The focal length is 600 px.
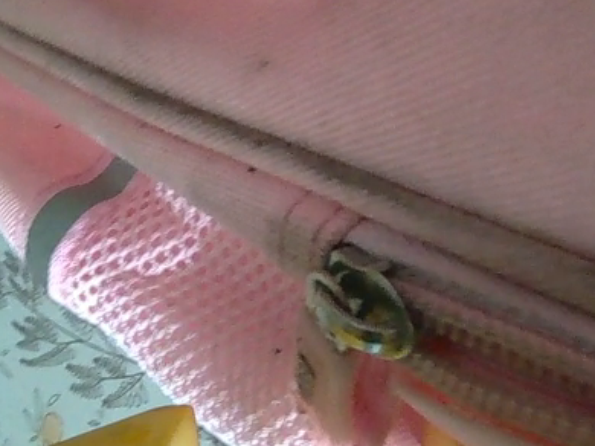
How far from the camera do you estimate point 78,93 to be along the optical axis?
0.10 m

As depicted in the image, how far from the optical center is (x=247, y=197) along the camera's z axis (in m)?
0.08

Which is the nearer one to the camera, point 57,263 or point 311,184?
point 311,184

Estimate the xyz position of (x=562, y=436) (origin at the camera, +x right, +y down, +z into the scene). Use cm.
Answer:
(2.9, 2.4, 6.6)

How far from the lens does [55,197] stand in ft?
0.40

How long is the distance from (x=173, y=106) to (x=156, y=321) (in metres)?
0.04

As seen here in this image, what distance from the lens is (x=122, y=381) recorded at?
0.18m

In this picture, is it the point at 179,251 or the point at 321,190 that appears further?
the point at 179,251

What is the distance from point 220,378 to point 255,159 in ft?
0.14

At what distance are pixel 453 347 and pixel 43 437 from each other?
0.568 feet

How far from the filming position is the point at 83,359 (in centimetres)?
19.1

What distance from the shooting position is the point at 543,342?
0.07m

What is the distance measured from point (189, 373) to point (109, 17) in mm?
60

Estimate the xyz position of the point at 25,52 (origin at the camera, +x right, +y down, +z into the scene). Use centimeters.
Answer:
(-4.9, -3.1, 10.6)

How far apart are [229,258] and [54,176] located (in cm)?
4.8

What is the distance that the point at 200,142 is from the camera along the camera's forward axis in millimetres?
81

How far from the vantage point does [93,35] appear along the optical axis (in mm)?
94

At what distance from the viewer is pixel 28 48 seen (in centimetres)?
10.5

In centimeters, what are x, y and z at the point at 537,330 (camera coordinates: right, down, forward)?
(2.6, 1.2, 6.5)

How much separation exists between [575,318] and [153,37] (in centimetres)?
6.8

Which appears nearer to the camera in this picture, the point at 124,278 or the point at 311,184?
the point at 311,184
